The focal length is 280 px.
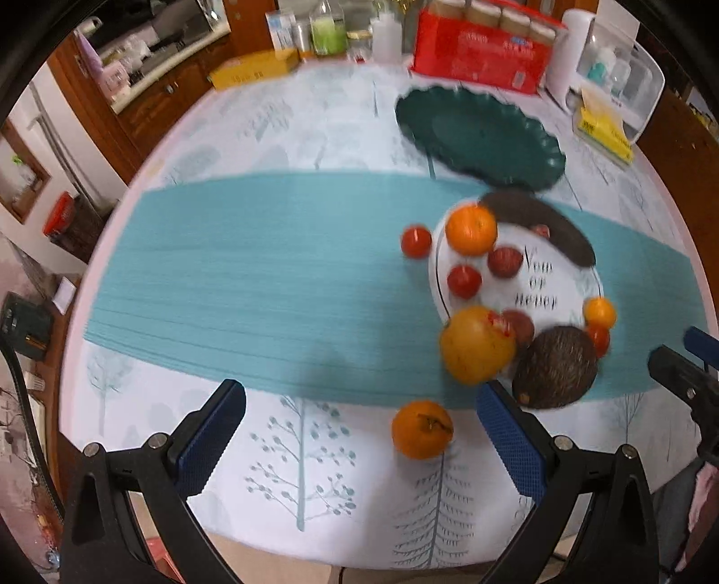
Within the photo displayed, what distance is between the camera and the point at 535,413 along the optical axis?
17.6 cm

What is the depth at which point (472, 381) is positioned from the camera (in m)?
0.159

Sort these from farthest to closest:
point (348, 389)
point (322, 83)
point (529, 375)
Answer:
point (322, 83), point (348, 389), point (529, 375)

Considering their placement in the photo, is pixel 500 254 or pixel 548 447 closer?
pixel 548 447

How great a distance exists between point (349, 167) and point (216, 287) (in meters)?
0.187

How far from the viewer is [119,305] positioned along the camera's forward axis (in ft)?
0.747

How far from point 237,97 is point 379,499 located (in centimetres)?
63.8

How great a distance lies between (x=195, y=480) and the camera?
2.44 inches

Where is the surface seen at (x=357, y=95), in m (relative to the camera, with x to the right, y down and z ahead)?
(-0.002, -0.334, 0.351)

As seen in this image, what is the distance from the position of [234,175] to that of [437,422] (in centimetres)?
33.0

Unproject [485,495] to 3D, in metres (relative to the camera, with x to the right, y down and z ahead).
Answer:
(0.096, 0.144, 0.155)

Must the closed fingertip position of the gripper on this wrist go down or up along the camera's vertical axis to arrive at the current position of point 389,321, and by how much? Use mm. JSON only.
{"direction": "up", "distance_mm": 22}

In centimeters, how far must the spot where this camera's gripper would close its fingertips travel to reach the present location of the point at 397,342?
8.0

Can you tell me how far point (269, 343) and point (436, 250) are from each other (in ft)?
0.525

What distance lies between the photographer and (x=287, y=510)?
15.8 centimetres

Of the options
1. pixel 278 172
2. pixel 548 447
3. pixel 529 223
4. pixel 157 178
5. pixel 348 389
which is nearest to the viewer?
pixel 548 447

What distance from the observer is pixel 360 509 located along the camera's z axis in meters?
0.159

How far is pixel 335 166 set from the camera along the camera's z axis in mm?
279

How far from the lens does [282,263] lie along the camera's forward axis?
9.23 inches

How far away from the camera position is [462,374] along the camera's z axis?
160 millimetres

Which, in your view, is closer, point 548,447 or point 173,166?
point 548,447

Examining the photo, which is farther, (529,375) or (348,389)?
(348,389)

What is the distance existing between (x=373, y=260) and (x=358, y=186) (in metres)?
0.092

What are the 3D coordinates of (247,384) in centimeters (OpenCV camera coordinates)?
(-8.5, 6.2, 19.6)

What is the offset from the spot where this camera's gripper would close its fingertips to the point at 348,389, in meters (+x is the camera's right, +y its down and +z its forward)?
(-0.007, 0.027, 0.063)

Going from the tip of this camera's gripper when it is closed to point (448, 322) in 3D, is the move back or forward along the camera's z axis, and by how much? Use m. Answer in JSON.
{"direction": "forward", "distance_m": 0.043}

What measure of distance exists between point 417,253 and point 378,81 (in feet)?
1.279
